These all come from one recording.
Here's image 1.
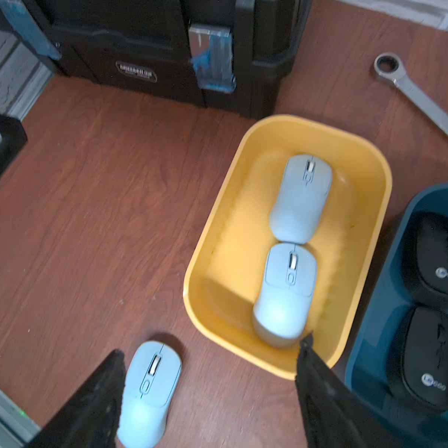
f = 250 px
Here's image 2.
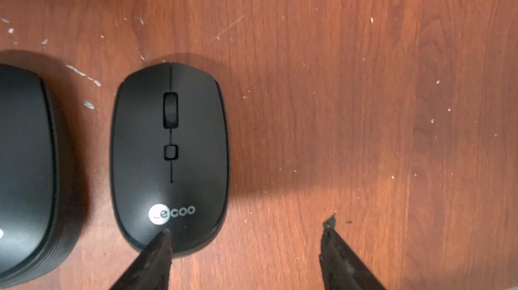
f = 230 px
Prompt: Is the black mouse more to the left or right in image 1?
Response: right

